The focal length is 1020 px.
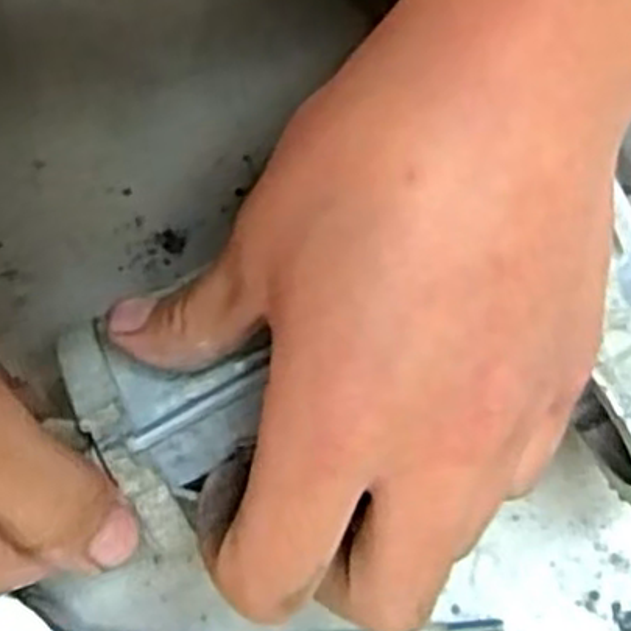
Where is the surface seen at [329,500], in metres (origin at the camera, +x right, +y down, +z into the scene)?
(0.003, 0.035, 0.196)

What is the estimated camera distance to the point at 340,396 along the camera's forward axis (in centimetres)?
19.0

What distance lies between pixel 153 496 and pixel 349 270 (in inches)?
3.61

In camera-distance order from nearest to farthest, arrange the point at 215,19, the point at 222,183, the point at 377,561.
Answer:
the point at 377,561 < the point at 222,183 < the point at 215,19

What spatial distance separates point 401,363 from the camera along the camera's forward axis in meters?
0.189

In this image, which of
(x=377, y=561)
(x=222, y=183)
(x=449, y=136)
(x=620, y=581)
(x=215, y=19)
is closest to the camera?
(x=449, y=136)

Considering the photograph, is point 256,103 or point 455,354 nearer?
point 455,354

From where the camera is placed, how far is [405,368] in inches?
7.43

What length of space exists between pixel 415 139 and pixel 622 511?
0.528 ft

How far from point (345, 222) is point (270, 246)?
0.023 m

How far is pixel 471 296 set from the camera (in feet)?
0.629

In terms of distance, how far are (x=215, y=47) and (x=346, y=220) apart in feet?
0.761

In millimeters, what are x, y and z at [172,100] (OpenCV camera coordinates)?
(-56, -84, 392)

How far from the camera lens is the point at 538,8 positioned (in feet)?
0.608

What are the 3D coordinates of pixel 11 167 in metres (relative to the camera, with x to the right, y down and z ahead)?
(-0.114, -0.056, 0.382)

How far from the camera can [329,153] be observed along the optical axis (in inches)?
7.84

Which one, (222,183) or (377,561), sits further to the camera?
(222,183)

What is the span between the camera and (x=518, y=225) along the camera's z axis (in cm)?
19.3

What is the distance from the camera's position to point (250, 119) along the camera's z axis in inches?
15.03

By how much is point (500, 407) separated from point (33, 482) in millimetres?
99

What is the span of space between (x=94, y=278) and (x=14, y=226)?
39mm

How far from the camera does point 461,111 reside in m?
0.189

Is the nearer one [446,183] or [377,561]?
[446,183]
